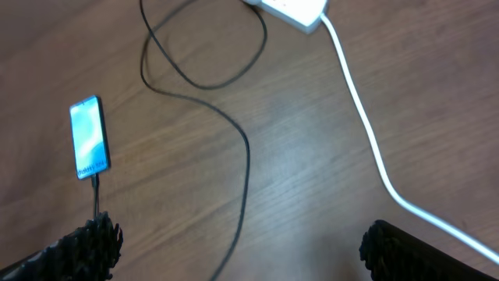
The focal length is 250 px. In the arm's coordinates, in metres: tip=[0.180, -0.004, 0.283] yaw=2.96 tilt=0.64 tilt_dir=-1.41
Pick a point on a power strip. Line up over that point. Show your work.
Power strip: at (307, 14)
Spot straight below the gripper: (296, 196)
Offset right in the picture ≈ 0.027 m
Offset up in the picture ≈ 0.287 m
Picture right, in the arm's axes = (cos(yaw), sin(yaw)) = (cos(2.96), sin(2.96)) = (-0.984, 0.181)
Picture up, in the arm's axes = (-sin(yaw), cos(yaw)) = (-0.181, -0.984)
Move = offset right × picture right + offset up × picture up = 0.027 × (-0.984, 0.181) + 0.287 × (-0.181, -0.984) = (-0.079, -0.278) m
Goal = tip + move = (0.180, -0.004) + (-0.079, -0.278) = (0.101, -0.282) m
Length of the move = √((-0.079)² + (-0.278)²) = 0.289 m
Lined up before moving (within 0.02 m)? 0.289 ≥ 0.02, so no
